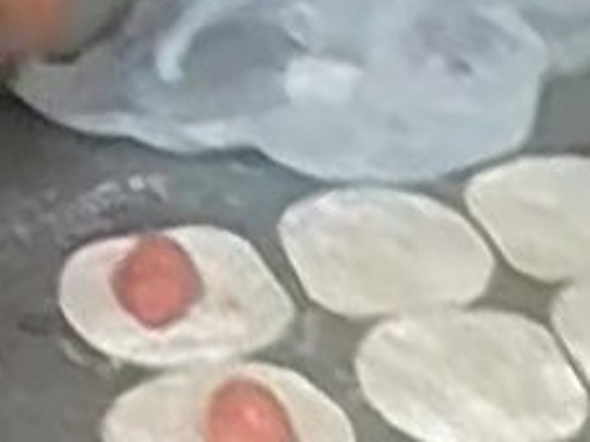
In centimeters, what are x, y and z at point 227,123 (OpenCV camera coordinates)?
(-3.0, -4.3, 85.1)

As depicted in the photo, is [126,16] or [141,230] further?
[126,16]

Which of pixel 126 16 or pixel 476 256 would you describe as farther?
pixel 126 16

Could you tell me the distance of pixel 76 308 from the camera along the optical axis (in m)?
0.77

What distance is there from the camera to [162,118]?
86.9 centimetres

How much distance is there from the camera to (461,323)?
78.6 centimetres

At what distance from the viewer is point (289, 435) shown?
720mm

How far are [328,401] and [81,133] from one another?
19.7 centimetres

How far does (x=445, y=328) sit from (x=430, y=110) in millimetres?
117

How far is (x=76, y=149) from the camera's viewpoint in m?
0.85

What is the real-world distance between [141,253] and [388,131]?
0.13m

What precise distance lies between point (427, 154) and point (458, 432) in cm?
15.1

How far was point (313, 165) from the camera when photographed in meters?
0.84

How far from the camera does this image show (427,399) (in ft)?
2.47

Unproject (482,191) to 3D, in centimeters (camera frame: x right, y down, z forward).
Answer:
(8.1, -1.3, 83.9)

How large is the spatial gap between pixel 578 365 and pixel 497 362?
3.2cm

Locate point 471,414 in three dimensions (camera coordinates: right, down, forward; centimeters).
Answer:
(6.8, 7.4, 74.7)

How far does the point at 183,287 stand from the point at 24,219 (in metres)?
0.09

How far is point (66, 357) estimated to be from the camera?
2.481 ft

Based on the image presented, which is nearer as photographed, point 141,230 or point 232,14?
point 141,230

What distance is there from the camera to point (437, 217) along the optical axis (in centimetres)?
82.5
